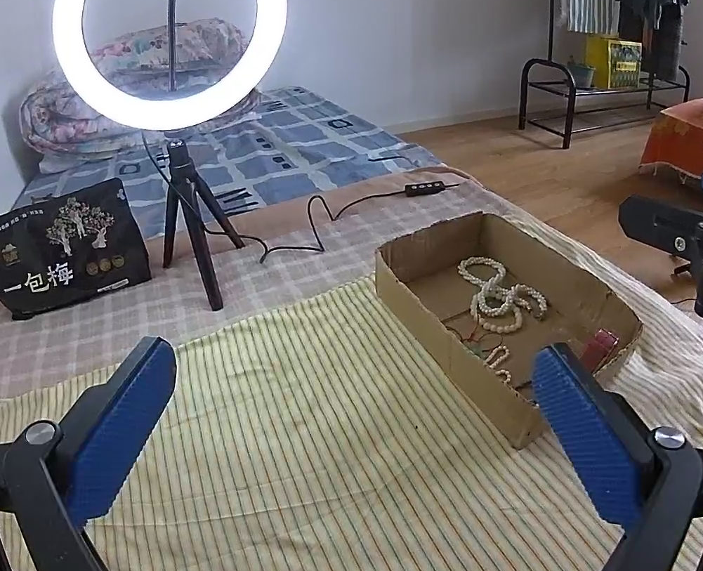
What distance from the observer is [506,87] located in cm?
205.6

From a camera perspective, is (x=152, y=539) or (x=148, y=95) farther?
(x=148, y=95)

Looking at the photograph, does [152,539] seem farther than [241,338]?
No

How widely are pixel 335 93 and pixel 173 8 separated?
4.899 feet

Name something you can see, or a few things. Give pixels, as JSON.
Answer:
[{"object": "box", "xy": [419, 297]}]

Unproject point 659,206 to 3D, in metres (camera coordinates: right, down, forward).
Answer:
(0.121, -0.026, 0.136)

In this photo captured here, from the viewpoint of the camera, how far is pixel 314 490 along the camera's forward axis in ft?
1.042

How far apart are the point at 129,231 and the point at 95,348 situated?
0.163m

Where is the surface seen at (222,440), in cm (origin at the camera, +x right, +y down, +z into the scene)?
(-11.2, 14.0, 35.5)

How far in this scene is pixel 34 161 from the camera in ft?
3.202

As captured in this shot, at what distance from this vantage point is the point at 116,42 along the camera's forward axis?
929 mm

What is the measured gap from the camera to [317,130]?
1112 mm

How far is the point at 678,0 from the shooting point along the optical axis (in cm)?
145.3

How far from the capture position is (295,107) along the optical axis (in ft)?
4.409

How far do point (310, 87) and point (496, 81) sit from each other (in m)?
1.035

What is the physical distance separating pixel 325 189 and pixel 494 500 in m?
0.618

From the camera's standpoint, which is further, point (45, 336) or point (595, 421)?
point (45, 336)

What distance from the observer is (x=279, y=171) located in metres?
0.888
